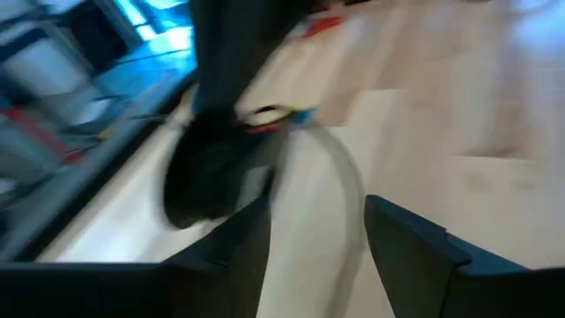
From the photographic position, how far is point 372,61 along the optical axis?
31.9 cm

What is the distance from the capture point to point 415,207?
0.183 metres

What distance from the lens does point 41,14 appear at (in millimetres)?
2566

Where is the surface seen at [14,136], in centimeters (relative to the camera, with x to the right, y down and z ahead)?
(-258.7, -24.1, 270.6)

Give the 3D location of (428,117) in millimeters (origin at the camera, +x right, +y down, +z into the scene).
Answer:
(117, -36, 231)

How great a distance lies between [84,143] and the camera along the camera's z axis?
9.411 feet

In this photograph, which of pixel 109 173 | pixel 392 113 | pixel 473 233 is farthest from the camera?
pixel 109 173

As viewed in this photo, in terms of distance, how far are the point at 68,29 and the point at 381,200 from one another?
456.3 cm

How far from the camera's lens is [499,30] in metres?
0.273

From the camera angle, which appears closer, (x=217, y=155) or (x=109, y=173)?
(x=217, y=155)

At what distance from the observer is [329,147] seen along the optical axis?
0.823ft

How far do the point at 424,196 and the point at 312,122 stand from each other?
0.133m

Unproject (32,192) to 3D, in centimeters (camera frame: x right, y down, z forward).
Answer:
(-224.0, 27.0, 250.5)

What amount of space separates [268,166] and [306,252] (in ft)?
0.271

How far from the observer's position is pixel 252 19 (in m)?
0.104

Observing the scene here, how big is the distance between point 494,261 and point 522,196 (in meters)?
0.141

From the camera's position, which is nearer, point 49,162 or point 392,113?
point 392,113

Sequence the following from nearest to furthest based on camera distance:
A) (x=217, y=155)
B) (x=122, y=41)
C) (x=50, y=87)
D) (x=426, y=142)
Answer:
(x=217, y=155) → (x=426, y=142) → (x=50, y=87) → (x=122, y=41)

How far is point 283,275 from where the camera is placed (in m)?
0.185

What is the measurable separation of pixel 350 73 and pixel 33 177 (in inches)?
134.35

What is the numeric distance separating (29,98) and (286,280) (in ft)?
12.543

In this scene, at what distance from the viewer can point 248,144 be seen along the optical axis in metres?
0.127

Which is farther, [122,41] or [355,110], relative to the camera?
[122,41]
